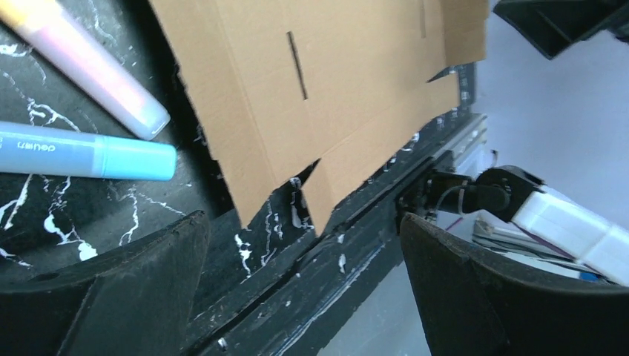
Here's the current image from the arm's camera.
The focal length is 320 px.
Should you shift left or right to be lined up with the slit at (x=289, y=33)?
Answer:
I'm going with left.
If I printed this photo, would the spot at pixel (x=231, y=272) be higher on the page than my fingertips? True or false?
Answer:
False.
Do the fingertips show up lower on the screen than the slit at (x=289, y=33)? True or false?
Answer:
True.
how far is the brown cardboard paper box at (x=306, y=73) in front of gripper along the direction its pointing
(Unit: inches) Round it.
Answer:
Looks like 7 in.
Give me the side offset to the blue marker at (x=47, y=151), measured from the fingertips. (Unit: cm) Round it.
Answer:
That's 13 cm left.
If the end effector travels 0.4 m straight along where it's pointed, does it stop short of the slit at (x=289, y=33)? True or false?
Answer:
False
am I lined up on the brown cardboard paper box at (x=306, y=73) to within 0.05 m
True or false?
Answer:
True
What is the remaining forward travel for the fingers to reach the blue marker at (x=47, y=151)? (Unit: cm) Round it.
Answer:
3 cm more.
